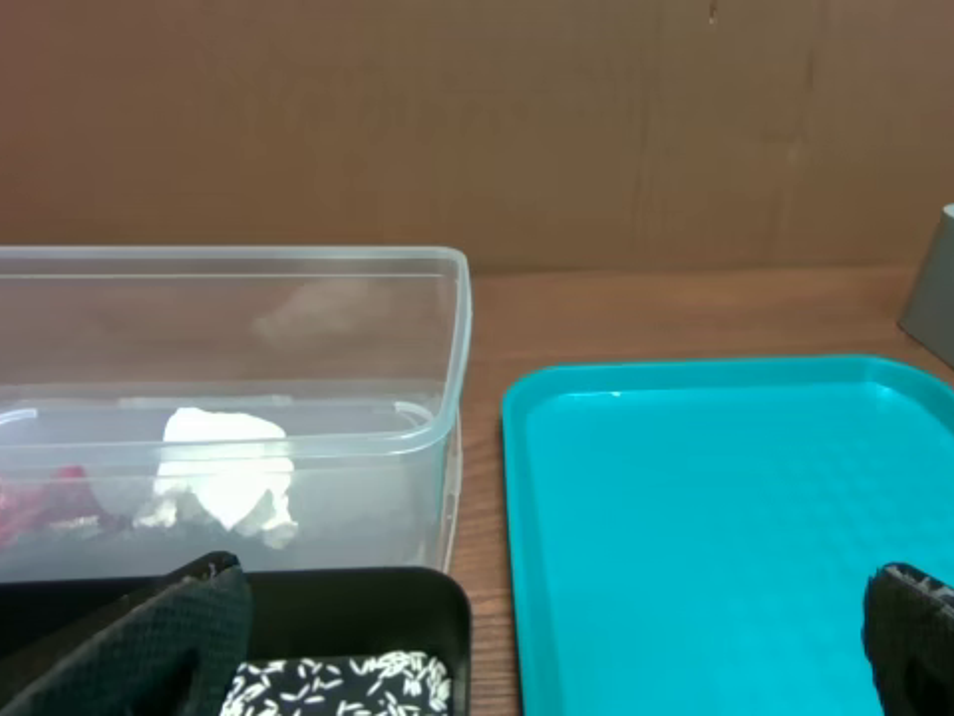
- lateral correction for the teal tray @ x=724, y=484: Right.
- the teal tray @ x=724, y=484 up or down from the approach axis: Down.
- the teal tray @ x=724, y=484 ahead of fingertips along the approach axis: 22.5 cm.
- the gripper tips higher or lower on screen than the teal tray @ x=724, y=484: Lower.
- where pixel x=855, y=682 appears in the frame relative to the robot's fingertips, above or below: Below.
